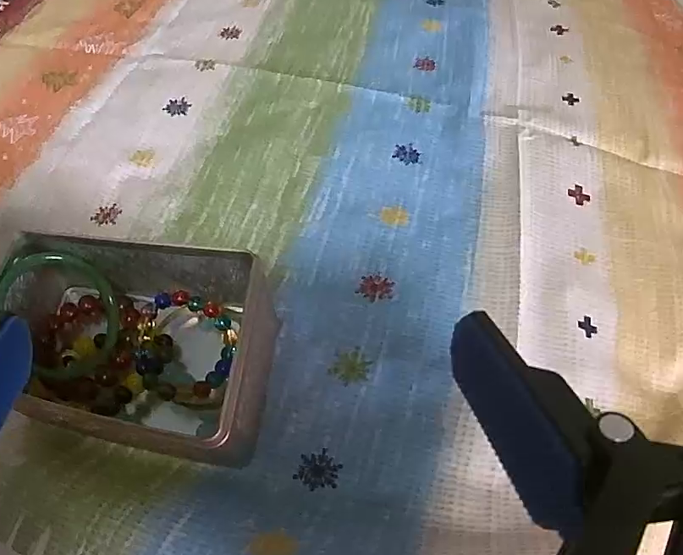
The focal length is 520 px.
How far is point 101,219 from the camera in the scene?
0.334 m

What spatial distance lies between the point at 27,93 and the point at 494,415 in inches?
18.72

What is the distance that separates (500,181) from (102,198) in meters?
0.292

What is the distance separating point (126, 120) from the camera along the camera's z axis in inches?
15.19

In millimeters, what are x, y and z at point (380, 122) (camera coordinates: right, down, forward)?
(33, -121, 398)

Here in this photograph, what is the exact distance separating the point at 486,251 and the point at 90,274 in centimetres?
24.7

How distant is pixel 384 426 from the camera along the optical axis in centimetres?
26.4

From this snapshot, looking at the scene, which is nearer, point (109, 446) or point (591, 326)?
point (109, 446)

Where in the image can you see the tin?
(237,440)

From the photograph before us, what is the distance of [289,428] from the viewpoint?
0.264 metres

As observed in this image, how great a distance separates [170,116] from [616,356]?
0.377 m

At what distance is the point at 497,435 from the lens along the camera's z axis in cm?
10.0

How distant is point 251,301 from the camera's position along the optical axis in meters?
0.225

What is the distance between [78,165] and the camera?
35.6 cm

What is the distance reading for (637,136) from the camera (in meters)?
0.409

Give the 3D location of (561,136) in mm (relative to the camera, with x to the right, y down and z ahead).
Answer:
(190, -108, 402)

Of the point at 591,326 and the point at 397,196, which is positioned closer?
the point at 591,326
